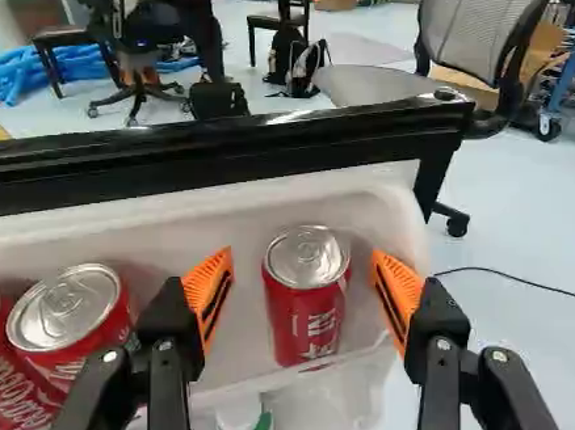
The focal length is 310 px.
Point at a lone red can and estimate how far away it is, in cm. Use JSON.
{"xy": [306, 324], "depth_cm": 19.7}
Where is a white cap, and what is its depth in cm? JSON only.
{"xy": [244, 418], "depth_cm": 27.4}
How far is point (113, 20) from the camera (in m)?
1.782
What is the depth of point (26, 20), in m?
2.664
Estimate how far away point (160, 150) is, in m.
0.165
